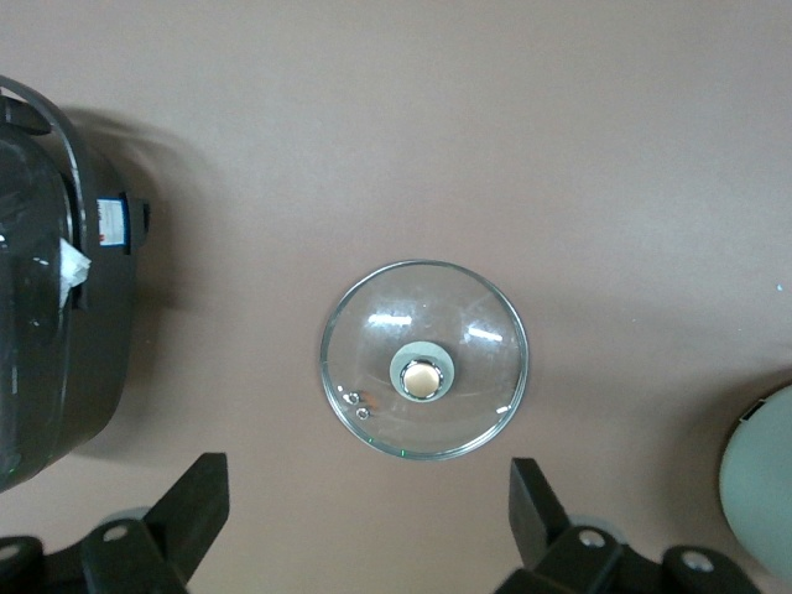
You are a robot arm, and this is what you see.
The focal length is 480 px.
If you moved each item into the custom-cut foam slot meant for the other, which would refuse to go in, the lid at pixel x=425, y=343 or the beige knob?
the lid
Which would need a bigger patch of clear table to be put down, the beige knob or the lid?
the lid
